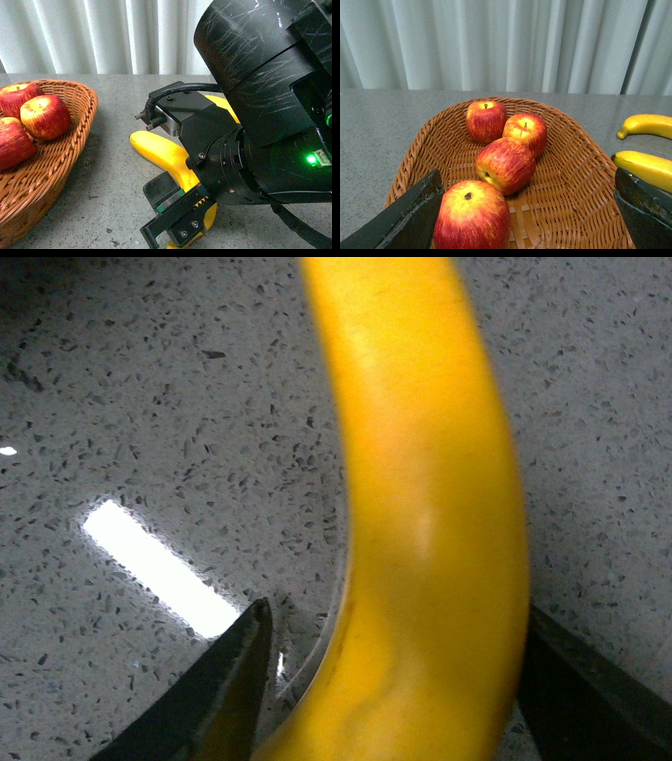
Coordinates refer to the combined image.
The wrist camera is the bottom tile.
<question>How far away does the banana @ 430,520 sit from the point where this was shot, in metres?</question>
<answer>Its depth is about 0.073 m.</answer>
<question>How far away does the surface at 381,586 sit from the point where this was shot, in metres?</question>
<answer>Its depth is about 0.075 m.</answer>
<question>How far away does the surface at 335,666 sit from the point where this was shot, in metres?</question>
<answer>Its depth is about 0.081 m.</answer>
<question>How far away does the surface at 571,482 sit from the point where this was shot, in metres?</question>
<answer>Its depth is about 0.123 m.</answer>
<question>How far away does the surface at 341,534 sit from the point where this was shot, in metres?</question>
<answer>Its depth is about 0.115 m.</answer>
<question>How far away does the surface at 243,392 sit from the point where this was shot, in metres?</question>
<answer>Its depth is about 0.121 m.</answer>
